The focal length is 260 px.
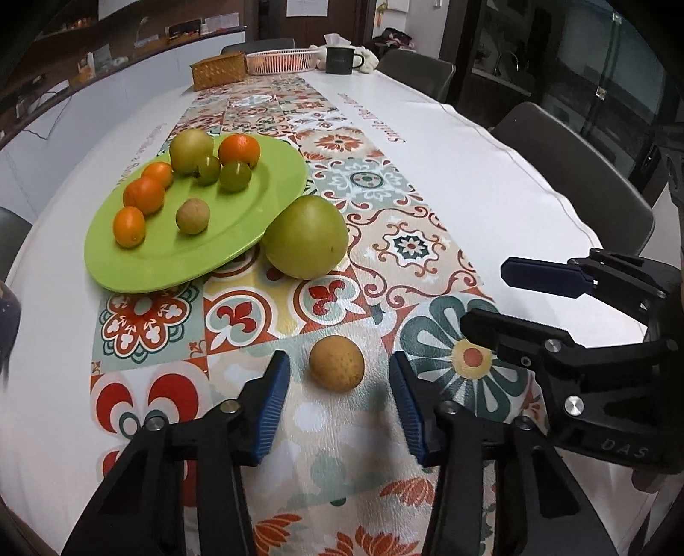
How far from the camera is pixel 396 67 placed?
0.62 m

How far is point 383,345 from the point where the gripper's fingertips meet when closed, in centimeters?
2.9

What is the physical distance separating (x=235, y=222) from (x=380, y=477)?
0.19 meters

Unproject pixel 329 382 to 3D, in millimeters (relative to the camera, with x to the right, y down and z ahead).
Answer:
(-4, 42, 115)

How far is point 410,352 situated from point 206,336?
0.389 ft

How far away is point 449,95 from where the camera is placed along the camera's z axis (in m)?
1.37

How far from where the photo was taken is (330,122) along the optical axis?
1.065 feet

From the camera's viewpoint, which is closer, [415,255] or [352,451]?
[352,451]

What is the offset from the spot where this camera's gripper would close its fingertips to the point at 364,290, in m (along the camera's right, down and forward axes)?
(0.016, -0.035, 0.034)

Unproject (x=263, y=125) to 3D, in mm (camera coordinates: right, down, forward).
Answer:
(-108, -238, 314)

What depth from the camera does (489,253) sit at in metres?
0.19

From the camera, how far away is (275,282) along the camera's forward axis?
164mm

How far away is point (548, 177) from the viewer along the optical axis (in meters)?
0.32

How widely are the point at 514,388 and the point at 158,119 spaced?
72.4cm

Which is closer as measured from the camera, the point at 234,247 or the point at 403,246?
the point at 234,247

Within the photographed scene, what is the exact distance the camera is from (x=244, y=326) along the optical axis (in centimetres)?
14.5

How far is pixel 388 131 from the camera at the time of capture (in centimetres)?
32.0

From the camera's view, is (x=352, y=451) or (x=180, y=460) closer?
(x=180, y=460)

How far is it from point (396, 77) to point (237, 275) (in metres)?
0.86

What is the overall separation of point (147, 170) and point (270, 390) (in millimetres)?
245

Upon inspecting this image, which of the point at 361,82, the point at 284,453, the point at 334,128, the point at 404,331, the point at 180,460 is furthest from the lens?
the point at 361,82

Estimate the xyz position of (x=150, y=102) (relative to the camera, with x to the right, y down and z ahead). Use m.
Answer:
(-0.642, -0.639, 0.540)

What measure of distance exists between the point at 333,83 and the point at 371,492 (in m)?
0.74

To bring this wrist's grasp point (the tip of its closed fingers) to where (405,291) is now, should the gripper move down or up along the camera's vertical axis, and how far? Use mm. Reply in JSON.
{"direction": "up", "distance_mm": 34}

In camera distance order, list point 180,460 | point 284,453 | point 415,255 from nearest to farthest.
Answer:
1. point 180,460
2. point 284,453
3. point 415,255

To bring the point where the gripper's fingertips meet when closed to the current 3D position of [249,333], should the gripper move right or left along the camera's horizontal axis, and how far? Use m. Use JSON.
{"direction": "left", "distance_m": 0.051}

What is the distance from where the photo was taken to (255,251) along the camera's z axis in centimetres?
17.7
